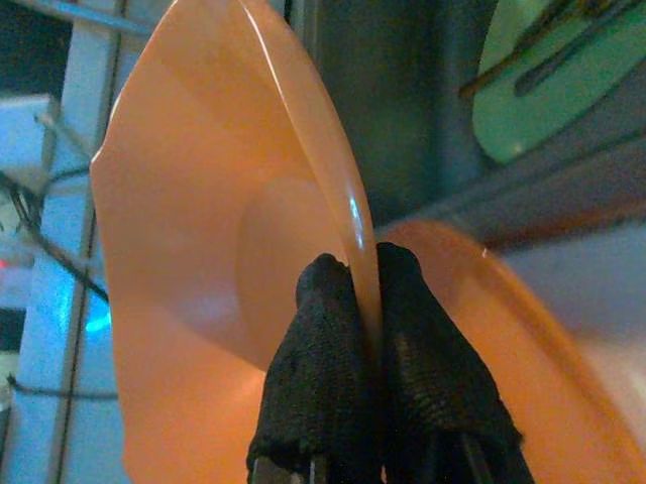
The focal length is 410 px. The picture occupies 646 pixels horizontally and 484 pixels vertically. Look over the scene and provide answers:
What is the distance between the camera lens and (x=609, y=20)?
0.957 feet

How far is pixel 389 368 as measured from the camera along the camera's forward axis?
65 millimetres

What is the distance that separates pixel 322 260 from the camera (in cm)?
8.5

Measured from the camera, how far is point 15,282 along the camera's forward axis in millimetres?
412

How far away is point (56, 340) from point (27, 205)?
136mm

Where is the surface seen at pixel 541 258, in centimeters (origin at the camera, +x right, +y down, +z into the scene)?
(6.7, 0.3, 12.7)

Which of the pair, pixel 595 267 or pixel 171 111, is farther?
pixel 171 111

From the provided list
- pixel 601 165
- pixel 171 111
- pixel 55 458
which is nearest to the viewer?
pixel 601 165

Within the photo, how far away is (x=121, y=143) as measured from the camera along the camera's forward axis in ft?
0.608

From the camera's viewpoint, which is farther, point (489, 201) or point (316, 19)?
point (316, 19)

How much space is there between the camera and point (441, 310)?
0.232 ft

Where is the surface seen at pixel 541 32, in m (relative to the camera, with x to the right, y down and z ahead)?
(0.186, -0.187, 0.346)

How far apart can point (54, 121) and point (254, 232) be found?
311 mm

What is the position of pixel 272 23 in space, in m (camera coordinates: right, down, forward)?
(-0.011, -0.044, 0.078)

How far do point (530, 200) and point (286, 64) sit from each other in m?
0.093

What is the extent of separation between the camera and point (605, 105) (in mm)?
110

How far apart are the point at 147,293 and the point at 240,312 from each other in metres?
0.053

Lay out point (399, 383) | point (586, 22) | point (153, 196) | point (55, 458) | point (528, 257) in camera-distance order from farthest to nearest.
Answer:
point (55, 458)
point (586, 22)
point (153, 196)
point (528, 257)
point (399, 383)

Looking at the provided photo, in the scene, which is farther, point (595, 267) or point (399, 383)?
point (595, 267)

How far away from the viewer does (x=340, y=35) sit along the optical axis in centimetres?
43.0

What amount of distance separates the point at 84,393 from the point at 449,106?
1.539ft

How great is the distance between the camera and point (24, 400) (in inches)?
13.85

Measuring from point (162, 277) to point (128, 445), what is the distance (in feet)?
0.279
